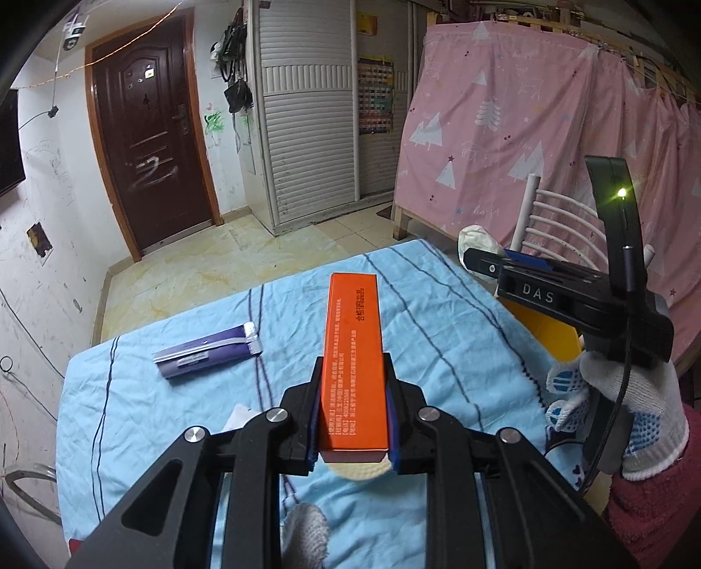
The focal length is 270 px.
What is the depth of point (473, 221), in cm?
129.0
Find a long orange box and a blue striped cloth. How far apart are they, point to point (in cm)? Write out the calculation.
Long orange box: pixel (354, 349), depth ≈ 10.6 cm
Blue striped cloth: pixel (175, 415), depth ≈ 19.5 cm
Gap in the image plane ≈ 18.8 cm
Depth gap = 19.5 - 10.6 = 8.9 cm
Straight-line distance = sqrt(gap in the image plane^2 + depth gap^2) = sqrt(18.8^2 + 8.9^2) = 20.8 cm
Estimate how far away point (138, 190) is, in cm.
153.2
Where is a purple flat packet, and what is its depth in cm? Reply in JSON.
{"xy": [208, 354], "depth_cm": 23.3}
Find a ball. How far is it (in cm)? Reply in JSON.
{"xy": [478, 238], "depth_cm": 21.1}
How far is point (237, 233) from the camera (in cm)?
199.3
